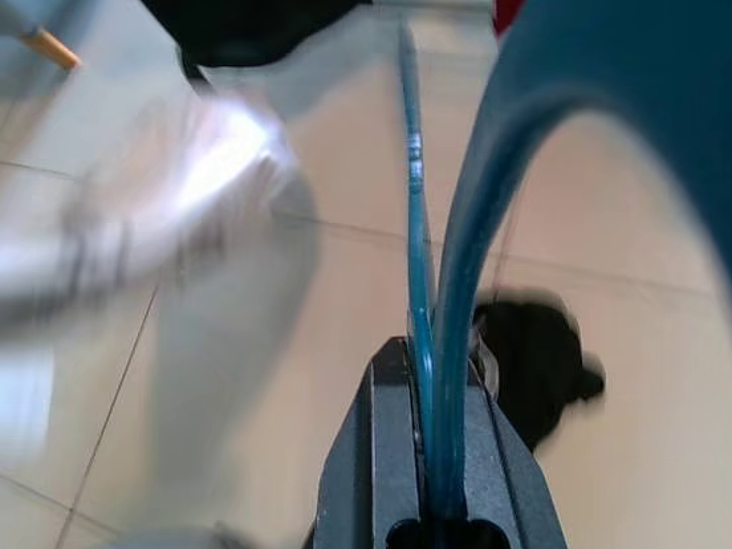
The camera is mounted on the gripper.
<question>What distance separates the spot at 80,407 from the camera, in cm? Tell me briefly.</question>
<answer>The depth of the spot at 80,407 is 93.9 cm.</answer>
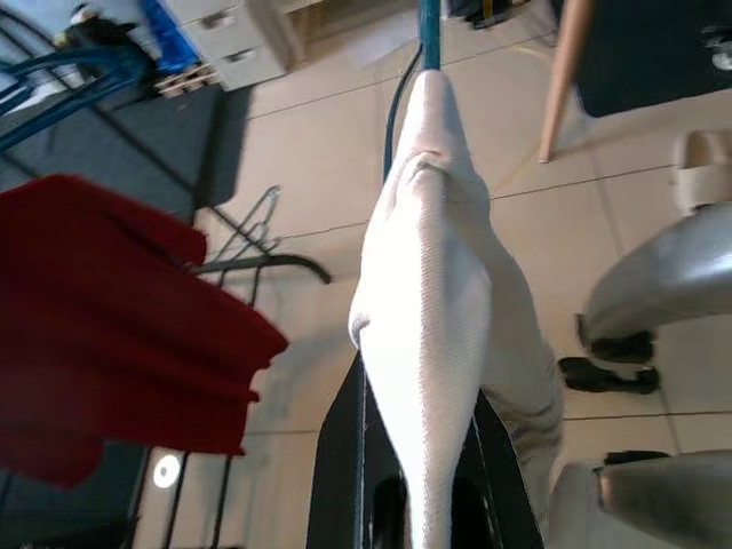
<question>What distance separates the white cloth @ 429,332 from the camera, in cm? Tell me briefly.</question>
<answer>The depth of the white cloth @ 429,332 is 6.3 cm.</answer>
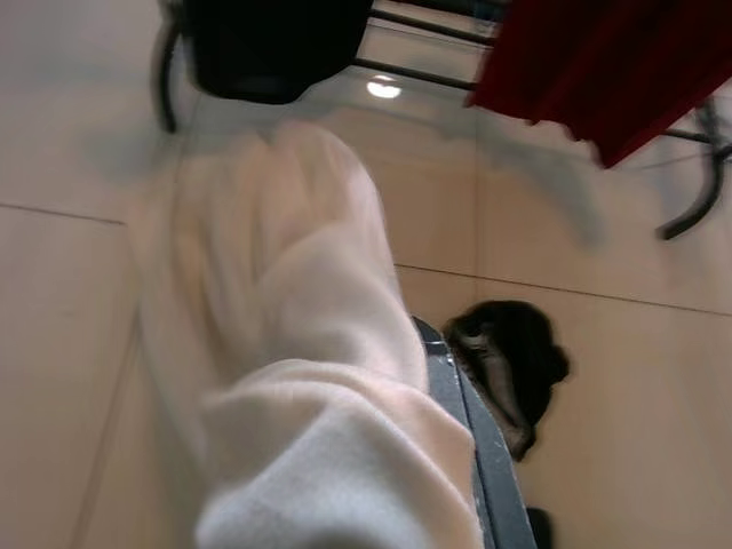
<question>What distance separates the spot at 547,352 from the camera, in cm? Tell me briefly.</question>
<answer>The depth of the spot at 547,352 is 80.7 cm.</answer>
